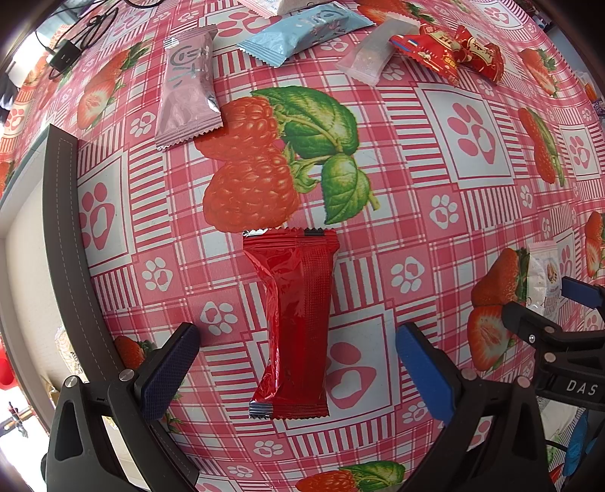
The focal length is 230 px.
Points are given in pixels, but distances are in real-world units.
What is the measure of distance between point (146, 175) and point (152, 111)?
0.04 metres

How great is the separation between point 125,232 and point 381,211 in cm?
13.6

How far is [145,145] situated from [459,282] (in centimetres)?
19.2

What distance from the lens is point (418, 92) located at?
10.0cm

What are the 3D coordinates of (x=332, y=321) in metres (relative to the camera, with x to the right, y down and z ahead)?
(0.017, 0.030, 0.107)

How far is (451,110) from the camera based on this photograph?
9.9 centimetres

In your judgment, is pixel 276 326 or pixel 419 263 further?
pixel 419 263

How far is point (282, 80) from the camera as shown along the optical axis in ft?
0.33

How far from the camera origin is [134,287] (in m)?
0.10

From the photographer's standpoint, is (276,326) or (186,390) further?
(186,390)

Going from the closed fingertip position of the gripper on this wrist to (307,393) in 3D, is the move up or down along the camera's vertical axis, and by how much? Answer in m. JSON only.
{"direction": "down", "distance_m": 0.026}

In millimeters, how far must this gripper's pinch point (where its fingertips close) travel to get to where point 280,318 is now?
48

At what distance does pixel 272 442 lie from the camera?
0.11 meters

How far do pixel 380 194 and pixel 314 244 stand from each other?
4.3 cm

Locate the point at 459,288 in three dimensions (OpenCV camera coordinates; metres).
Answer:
(0.089, 0.017, 0.105)

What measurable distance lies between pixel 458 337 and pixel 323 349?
8.4 centimetres

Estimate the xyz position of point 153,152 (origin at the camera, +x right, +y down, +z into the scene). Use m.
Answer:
(-0.080, -0.059, 0.102)

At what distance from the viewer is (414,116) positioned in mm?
101

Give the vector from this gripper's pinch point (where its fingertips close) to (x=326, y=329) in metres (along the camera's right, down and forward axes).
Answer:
(0.012, -0.006, -0.040)

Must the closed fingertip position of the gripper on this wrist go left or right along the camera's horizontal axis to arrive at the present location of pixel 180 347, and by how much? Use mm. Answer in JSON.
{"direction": "left", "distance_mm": 49}

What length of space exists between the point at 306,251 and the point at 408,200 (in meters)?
0.06

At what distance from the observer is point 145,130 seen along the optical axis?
101mm

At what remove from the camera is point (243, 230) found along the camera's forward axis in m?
0.10

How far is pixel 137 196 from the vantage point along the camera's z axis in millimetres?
103
